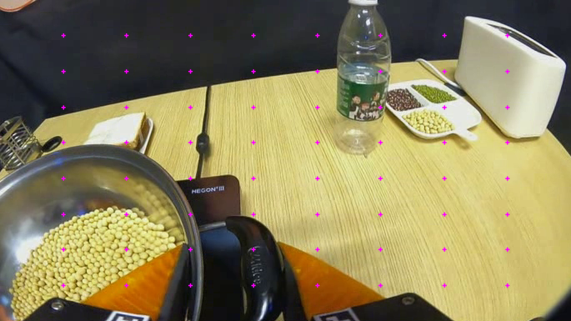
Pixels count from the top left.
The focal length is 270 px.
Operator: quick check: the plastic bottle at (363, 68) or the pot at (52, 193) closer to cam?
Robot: Should be the pot.
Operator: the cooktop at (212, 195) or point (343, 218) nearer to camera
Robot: I'd say the cooktop at (212, 195).
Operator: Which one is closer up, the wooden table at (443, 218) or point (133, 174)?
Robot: Should be point (133, 174).
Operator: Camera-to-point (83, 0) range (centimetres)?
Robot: Roughly 36.2 cm.
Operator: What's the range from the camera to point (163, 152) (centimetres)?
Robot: 37.4 cm from the camera.
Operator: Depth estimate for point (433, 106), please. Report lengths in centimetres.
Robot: It's roughly 39.6 cm from the lens.
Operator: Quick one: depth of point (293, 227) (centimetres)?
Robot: Approximately 28.1 cm.
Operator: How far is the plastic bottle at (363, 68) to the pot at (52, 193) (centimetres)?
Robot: That's roughly 35.2 cm.
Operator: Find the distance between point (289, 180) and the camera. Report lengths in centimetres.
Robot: Somewhere near 33.0 cm.
